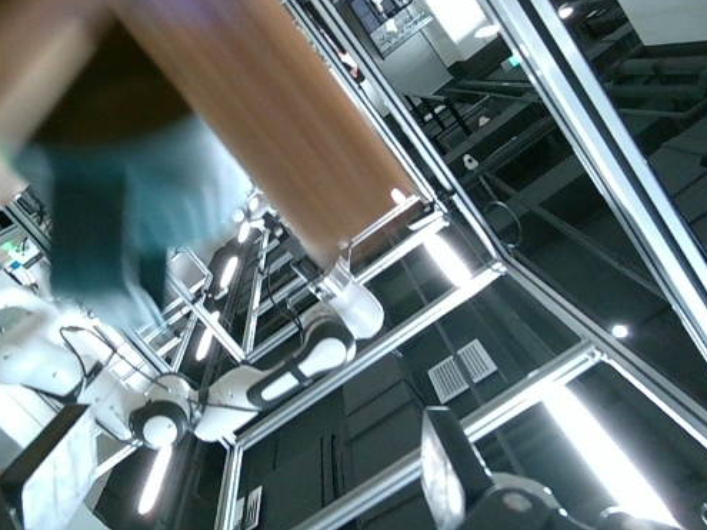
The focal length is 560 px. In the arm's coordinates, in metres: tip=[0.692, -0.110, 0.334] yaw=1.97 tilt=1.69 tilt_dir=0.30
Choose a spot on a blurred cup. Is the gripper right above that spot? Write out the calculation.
Blurred cup: at (122, 225)
Spot straight below the gripper: (110, 280)
Gap right in the image ~ 0.013 m
Gap up in the image ~ 0.001 m
Image right, in the arm's axes = (cos(yaw), sin(yaw)) = (cos(1.97), sin(1.97)) = (-0.389, 0.921)
Image up, in the arm's axes = (-sin(yaw), cos(yaw)) = (-0.921, -0.389)
Move = gap right * image right + gap up * image up = 0.013 * (-0.389, 0.921) + 0.001 * (-0.921, -0.389) = (-0.006, 0.012) m
New position = tip + move = (0.692, -0.110) + (-0.006, 0.012) = (0.686, -0.098) m
Distance to move = sqrt((-0.006)**2 + 0.012**2) = 0.013 m
Lined up (within 0.02 m)? 0.013 < 0.02, so yes
